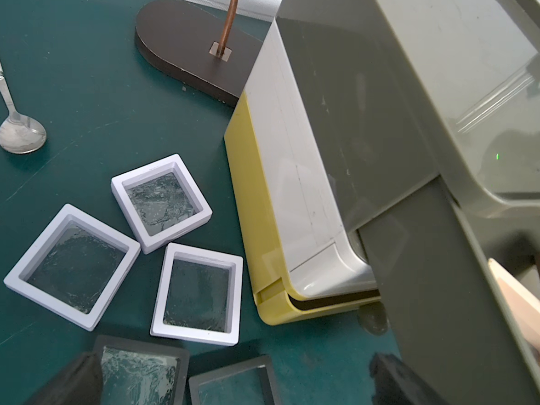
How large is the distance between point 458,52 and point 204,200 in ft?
0.697

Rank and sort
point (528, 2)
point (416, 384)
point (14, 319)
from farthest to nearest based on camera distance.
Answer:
point (528, 2) > point (14, 319) > point (416, 384)

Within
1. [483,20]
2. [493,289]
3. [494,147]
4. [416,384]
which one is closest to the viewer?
[416,384]

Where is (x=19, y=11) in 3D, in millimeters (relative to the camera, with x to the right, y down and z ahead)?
(-279, -199, 312)

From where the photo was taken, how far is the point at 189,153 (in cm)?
32.2

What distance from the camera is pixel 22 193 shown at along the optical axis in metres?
0.238

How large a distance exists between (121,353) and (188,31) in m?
0.347

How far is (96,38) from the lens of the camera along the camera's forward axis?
13.31 inches

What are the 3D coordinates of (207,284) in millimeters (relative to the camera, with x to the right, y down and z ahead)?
(-56, 67, 267)

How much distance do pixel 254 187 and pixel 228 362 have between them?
0.142 metres

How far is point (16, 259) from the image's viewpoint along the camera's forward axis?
0.218 m

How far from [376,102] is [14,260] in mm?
269

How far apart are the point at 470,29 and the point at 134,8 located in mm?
375

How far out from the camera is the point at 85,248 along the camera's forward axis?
23.9 cm

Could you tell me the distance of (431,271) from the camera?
14.0 cm

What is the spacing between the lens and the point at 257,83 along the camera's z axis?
0.274m

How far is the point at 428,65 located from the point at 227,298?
0.212 meters

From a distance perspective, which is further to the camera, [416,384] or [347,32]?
[347,32]

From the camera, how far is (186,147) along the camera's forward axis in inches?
12.76

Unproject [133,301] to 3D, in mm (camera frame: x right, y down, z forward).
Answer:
(-112, 76, 242)

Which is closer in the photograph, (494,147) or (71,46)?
(494,147)

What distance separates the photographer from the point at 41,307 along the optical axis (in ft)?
0.697

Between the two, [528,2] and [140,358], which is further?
[528,2]
